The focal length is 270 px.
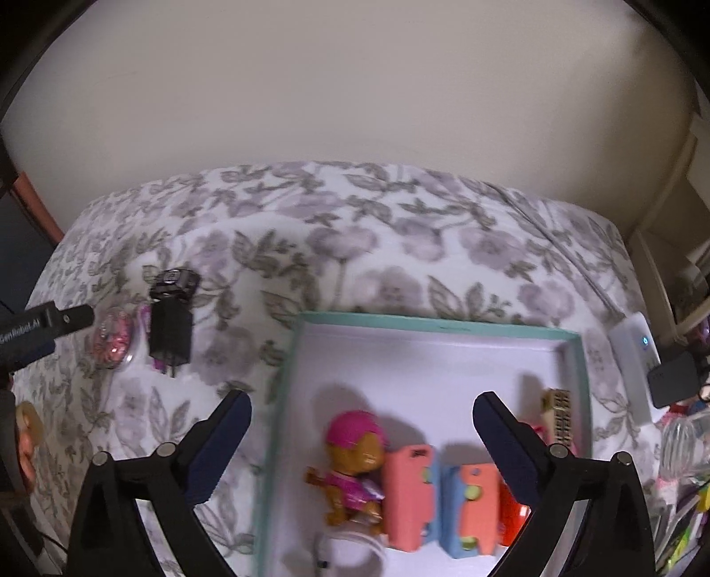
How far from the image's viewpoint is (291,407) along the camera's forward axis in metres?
0.193

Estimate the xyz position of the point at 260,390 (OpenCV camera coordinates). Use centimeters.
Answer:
(-7.9, 6.2, 20.2)

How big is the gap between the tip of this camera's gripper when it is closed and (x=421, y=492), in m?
0.079

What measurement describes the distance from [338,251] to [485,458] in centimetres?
22.3

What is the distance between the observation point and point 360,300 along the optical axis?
235mm

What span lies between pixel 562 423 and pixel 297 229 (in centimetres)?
30.2

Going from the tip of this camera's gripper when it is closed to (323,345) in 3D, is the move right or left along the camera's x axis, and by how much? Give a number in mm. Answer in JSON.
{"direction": "left", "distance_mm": 30}

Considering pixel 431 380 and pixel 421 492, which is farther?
pixel 431 380

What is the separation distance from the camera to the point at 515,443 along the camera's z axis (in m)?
0.069

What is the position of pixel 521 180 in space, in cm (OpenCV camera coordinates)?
(23.5, -19.2, 31.2)

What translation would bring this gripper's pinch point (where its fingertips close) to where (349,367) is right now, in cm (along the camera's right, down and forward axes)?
(-0.9, 0.5, 7.6)

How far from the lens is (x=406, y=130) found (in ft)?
0.983

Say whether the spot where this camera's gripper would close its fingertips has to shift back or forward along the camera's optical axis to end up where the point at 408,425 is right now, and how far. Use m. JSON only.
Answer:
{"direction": "forward", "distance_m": 0.052}

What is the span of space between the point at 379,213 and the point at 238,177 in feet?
0.780

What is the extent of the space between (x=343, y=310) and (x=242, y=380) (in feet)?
0.342

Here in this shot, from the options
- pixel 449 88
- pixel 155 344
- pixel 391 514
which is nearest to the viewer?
pixel 391 514

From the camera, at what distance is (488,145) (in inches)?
11.32

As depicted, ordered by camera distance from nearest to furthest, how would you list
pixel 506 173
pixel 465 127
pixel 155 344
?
1. pixel 155 344
2. pixel 465 127
3. pixel 506 173

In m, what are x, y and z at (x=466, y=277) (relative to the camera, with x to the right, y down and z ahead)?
(0.100, -0.033, 0.240)

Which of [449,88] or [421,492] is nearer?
[421,492]

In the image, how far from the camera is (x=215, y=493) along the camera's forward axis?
0.526ft

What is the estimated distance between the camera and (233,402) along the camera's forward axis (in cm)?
9.1

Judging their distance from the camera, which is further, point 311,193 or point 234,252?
point 311,193

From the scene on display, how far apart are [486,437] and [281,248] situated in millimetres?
249

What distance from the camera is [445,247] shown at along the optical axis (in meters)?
0.258

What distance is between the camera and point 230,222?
0.296 meters

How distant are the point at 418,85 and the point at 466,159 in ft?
0.402
